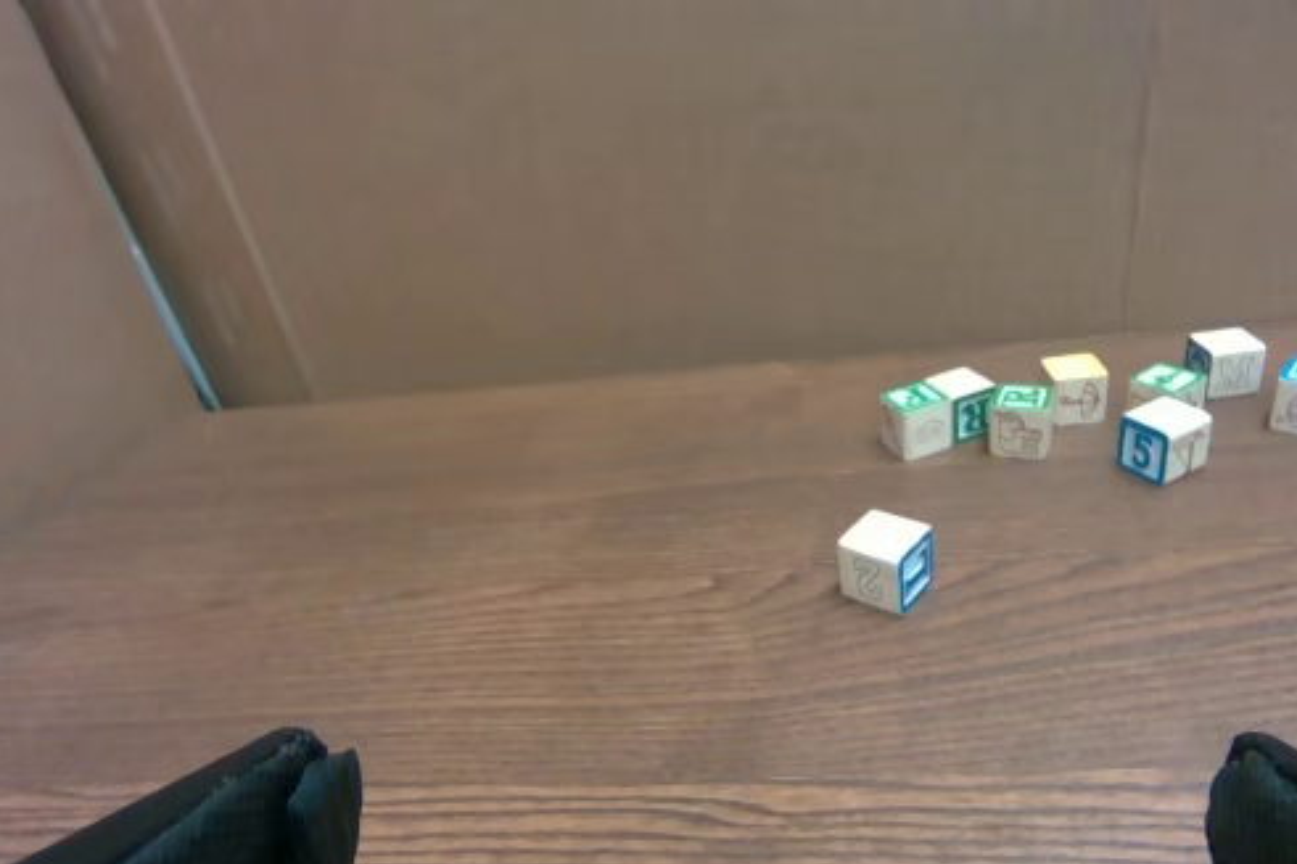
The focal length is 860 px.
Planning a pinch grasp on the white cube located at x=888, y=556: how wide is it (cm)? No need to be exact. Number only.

4

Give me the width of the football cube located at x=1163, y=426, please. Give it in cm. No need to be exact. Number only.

4

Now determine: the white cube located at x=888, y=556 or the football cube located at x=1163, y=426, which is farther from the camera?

football cube

